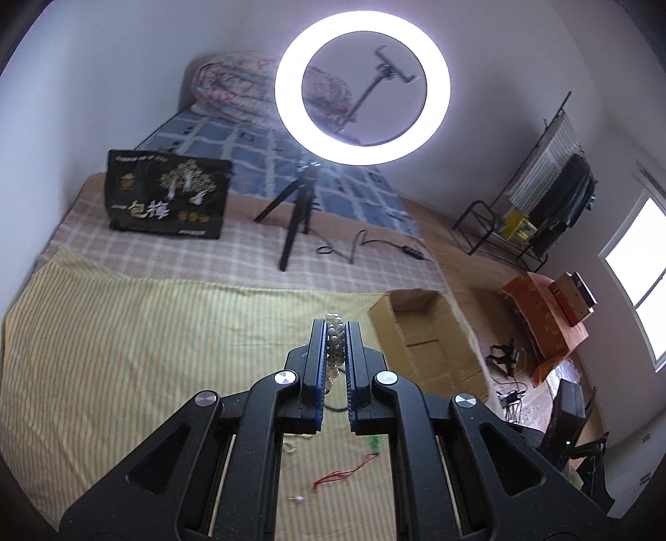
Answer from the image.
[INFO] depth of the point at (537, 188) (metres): 1.61
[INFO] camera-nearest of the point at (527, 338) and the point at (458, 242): point at (527, 338)
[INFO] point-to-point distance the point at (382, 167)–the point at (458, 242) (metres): 0.86
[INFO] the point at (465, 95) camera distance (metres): 1.38
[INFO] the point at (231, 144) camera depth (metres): 0.77
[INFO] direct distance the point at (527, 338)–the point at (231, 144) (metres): 2.12
